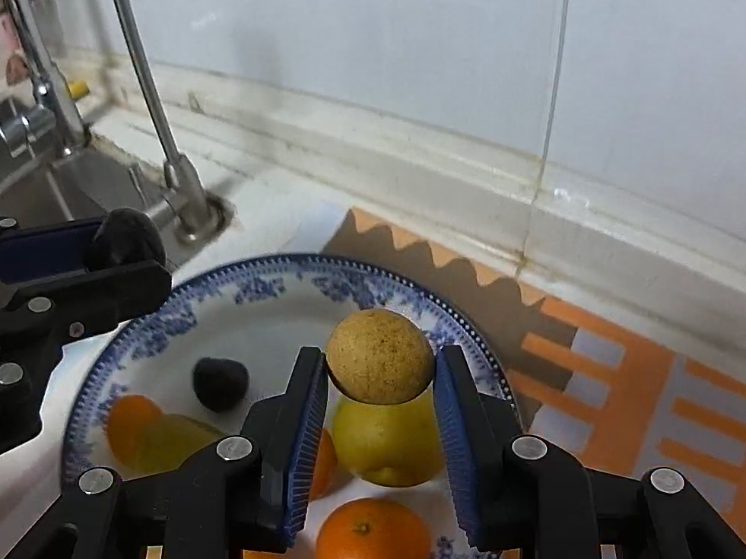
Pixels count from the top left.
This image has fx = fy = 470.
If the two were slid sideways, each keeping its distance from the camera, until they overlapped in the picture, which of the faucet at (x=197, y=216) or the small yellow fruit at (x=379, y=357) would be on top?

the small yellow fruit

Which way, right or left in the image, would the faucet be shoved if the small yellow fruit at (x=379, y=357) were pushed straight into it?

left

A vertical partition drawn in the image halfway between the small yellow fruit at (x=379, y=357) and the faucet splits the picture in two. Which part holds the small yellow fruit at (x=379, y=357): right or left?

right

Should someone behind the camera, looking the same way, grab the blue-and-white plate at (x=260, y=309) with their right or left hand to avoid reaching across their body?

left

Would the faucet need a longer hook than the small yellow fruit at (x=379, y=357) to pull it in to the camera?

yes

Moving sideways at a steady speed, the blue-and-white plate at (x=260, y=309) would exit the picture slowest by heading which way, left or right?

right

